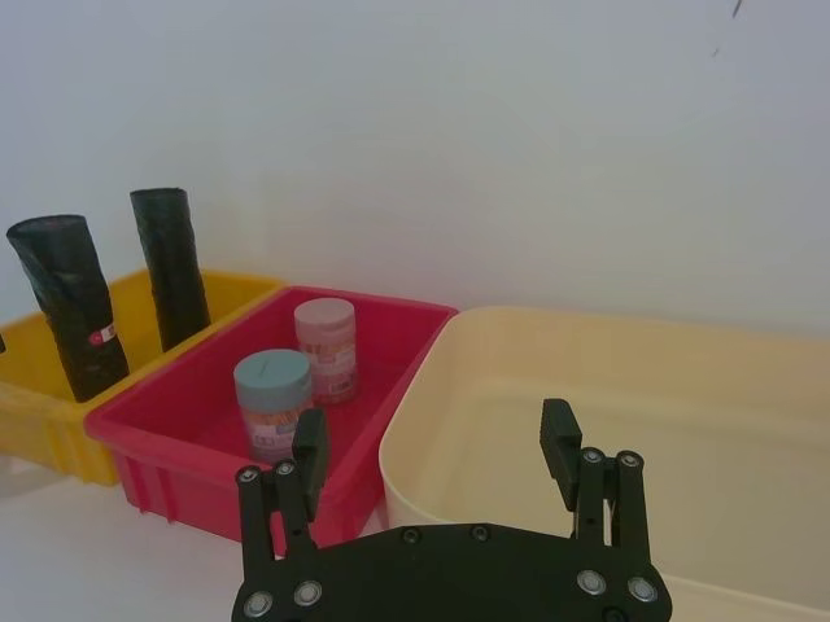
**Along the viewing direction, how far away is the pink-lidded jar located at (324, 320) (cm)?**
Close to 40.1 centimeters.

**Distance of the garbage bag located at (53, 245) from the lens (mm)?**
Around 337 millimeters.

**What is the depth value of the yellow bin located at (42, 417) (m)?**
It's 0.323 meters away.

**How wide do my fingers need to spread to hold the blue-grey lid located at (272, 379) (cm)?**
I'd put it at 4.7 centimeters.

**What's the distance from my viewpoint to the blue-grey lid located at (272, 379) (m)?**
Close to 0.323 meters.

